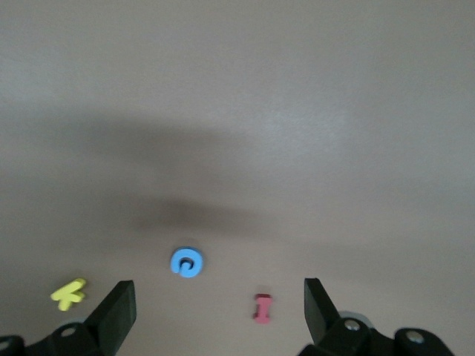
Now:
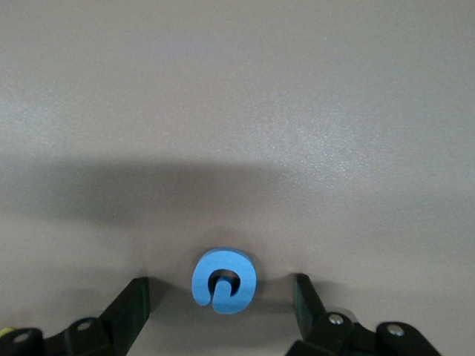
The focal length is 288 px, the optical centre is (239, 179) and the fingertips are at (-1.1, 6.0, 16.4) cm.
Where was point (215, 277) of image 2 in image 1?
[183, 260]
